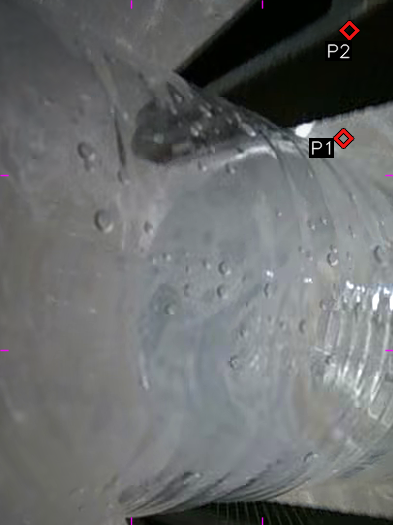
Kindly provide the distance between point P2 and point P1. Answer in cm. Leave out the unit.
11.3

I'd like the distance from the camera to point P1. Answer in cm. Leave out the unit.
19.2

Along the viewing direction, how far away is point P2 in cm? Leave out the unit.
8.3

